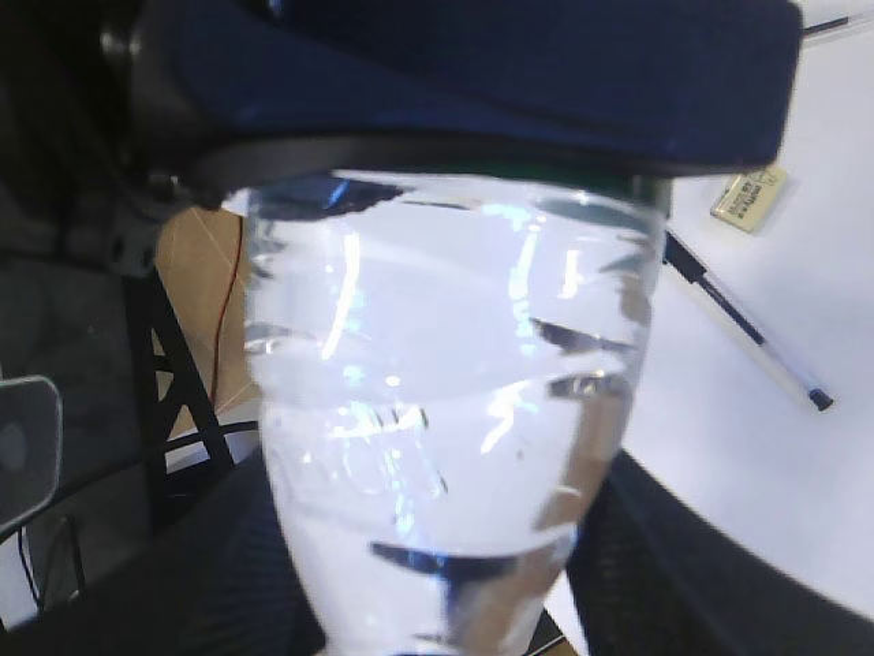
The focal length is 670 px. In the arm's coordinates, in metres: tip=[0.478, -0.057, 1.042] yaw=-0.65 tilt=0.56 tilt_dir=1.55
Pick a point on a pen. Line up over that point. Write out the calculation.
Pen: pixel (680, 258)
Where the gripper would land: (432, 444)
Error right in the picture ≈ 0.049 m
Error up in the picture ≈ 0.051 m
Picture right, in the arm's axes = (cos(yaw), sin(yaw)) = (cos(-0.65), sin(-0.65)) = (0.796, -0.605)
Picture up, in the arm's axes = (-sin(yaw), cos(yaw)) = (0.605, 0.796)
Move = error right · picture right + error up · picture up = 0.049 · (0.796, -0.605) + 0.051 · (0.605, 0.796) = (0.070, 0.011) m
New position = tip + move = (0.478, -0.057) + (0.070, 0.011) = (0.548, -0.046) m
Length of the move = √(0.070² + 0.011²) = 0.071 m
Already lined up (within 0.02 m)? 0.071 ≥ 0.02, so no
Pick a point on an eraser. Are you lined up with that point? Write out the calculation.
Eraser: pixel (744, 204)
Where the gripper would land: (432, 444)
Error right in the picture ≈ 0.078 m
Error up in the picture ≈ 0.077 m
Picture right, in the arm's axes = (cos(yaw), sin(yaw)) = (cos(-0.65), sin(-0.65)) = (0.796, -0.605)
Picture up, in the arm's axes = (-sin(yaw), cos(yaw)) = (0.605, 0.796)
Move = error right · picture right + error up · picture up = 0.078 · (0.796, -0.605) + 0.077 · (0.605, 0.796) = (0.109, 0.014) m
New position = tip + move = (0.478, -0.057) + (0.109, 0.014) = (0.587, -0.043) m
Length of the move = √(0.109² + 0.014²) = 0.110 m
Lined up (within 0.02 m)? 0.110 ≥ 0.02, so no
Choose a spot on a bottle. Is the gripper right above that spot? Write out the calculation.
Bottle: pixel (447, 327)
Where the gripper would land: (432, 444)
Error right in the picture ≈ 0.017 m
Error up in the picture ≈ 0.023 m
Picture right, in the arm's axes = (cos(yaw), sin(yaw)) = (cos(-0.65), sin(-0.65)) = (0.796, -0.605)
Picture up, in the arm's axes = (-sin(yaw), cos(yaw)) = (0.605, 0.796)
Move = error right · picture right + error up · picture up = 0.017 · (0.796, -0.605) + 0.023 · (0.605, 0.796) = (0.027, 0.008) m
New position = tip + move = (0.478, -0.057) + (0.027, 0.008) = (0.505, -0.049) m
Length of the move = √(0.027² + 0.008²) = 0.028 m
Lined up (within 0.02 m)? 0.028 ≥ 0.02, so no
